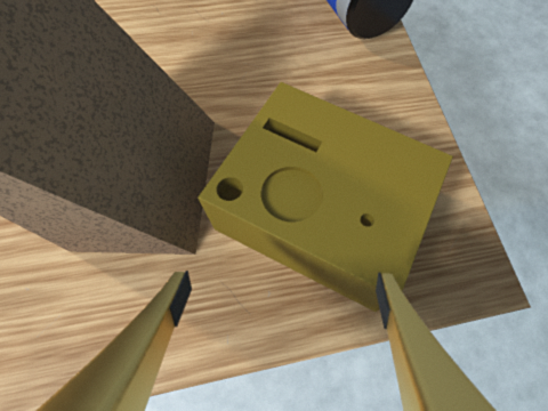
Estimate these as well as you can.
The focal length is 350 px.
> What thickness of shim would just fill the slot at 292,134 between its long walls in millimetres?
10
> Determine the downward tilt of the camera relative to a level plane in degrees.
66
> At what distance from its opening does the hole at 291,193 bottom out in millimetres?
4
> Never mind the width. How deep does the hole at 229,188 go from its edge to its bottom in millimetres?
15
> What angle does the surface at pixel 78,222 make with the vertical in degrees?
0
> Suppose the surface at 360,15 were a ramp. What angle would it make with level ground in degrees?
90
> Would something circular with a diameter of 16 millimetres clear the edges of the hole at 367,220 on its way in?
No
